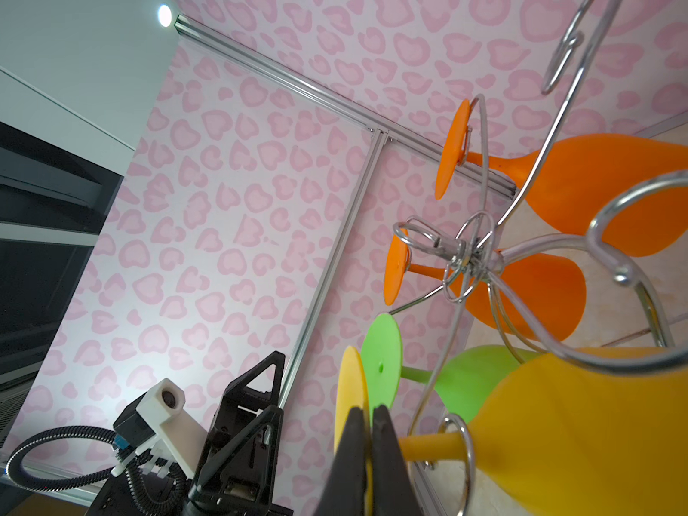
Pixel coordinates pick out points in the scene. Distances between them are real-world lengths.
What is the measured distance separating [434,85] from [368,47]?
153 millimetres

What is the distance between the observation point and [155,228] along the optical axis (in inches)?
30.01

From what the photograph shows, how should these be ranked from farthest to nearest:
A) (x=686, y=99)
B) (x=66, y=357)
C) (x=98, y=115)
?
1. (x=98, y=115)
2. (x=66, y=357)
3. (x=686, y=99)

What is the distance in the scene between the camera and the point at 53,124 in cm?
172.9

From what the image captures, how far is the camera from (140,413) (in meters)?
0.27

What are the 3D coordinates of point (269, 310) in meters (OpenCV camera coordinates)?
(-0.192, 0.128, 0.771)

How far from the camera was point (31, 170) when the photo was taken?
7.199ft

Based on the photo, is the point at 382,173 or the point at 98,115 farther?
the point at 98,115

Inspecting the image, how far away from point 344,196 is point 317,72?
0.944 ft

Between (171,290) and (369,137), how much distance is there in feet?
2.09

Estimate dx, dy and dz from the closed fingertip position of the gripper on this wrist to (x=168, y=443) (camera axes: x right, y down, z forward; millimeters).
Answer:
(-163, 105, 177)

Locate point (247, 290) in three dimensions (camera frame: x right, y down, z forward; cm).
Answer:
(-24.8, 8.0, 77.0)

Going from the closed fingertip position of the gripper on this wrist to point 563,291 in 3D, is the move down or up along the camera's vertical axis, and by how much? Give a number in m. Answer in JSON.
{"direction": "up", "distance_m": 0.023}

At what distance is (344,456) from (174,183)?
84.5 centimetres

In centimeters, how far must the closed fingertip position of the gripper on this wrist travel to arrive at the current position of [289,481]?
85.0

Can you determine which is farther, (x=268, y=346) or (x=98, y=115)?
(x=98, y=115)

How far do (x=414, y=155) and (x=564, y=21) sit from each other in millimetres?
442

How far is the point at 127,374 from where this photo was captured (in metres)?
0.74

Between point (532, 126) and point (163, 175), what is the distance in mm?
864

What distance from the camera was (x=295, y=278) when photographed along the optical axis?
0.78 meters

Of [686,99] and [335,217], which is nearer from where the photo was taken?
[686,99]

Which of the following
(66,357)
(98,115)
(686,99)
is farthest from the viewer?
(98,115)

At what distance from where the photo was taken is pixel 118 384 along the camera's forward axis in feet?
2.43

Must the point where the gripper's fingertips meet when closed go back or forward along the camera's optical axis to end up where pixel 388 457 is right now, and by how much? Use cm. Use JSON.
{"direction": "back", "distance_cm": 2.4}

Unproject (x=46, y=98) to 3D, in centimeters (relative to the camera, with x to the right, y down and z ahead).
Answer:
(-154.9, -78.6, 163.7)

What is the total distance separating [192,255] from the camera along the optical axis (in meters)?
0.77

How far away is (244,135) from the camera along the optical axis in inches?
30.51
